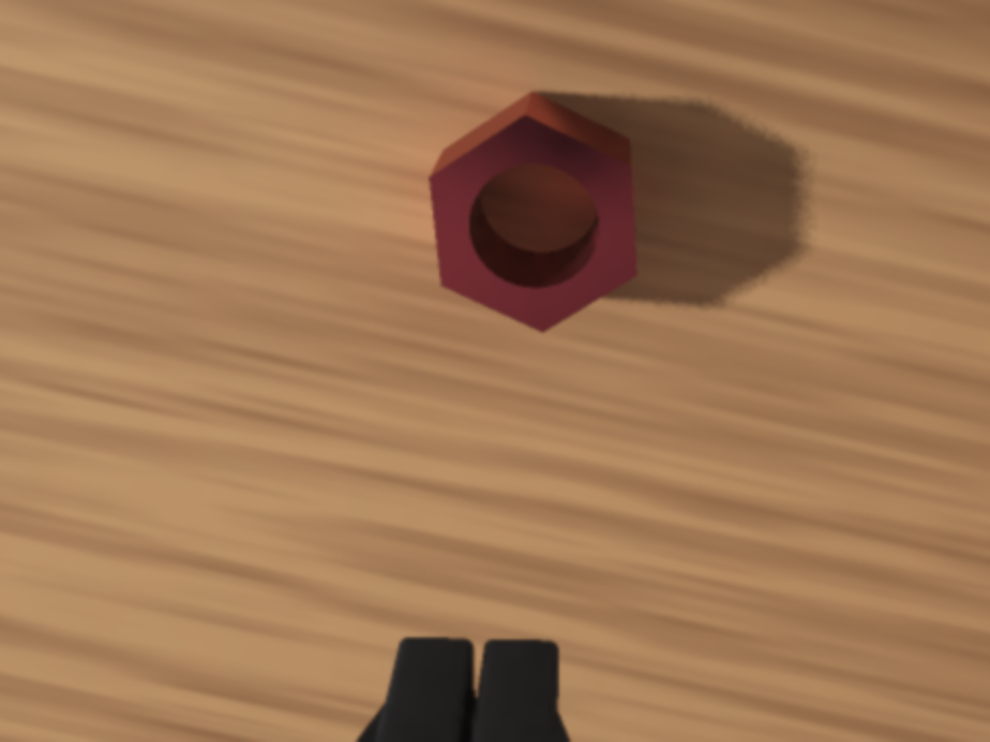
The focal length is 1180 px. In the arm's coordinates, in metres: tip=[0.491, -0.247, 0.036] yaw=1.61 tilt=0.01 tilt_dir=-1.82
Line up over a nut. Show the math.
Nut: at (515, 269)
Where the gripper would land: (541, 312)
Offset right in the picture ≈ -0.005 m
Offset up in the picture ≈ 0.004 m
Picture right, in the arm's axes = (cos(yaw), sin(yaw)) = (cos(1.61), sin(1.61)) = (-0.039, 0.999)
Picture up, in the arm's axes = (-sin(yaw), cos(yaw)) = (-0.999, -0.039)
Move = offset right * picture right + offset up * picture up = -0.005 * (-0.039, 0.999) + 0.004 * (-0.999, -0.039) = (-0.004, -0.005) m
Goal = tip + move = (0.491, -0.247) + (-0.004, -0.005) = (0.487, -0.252) m
Length of the move = sqrt((-0.004)^2 + (-0.005)^2) = 0.006 m
Lined up before moving (within 0.02 m)? 0.006 < 0.02, so yes
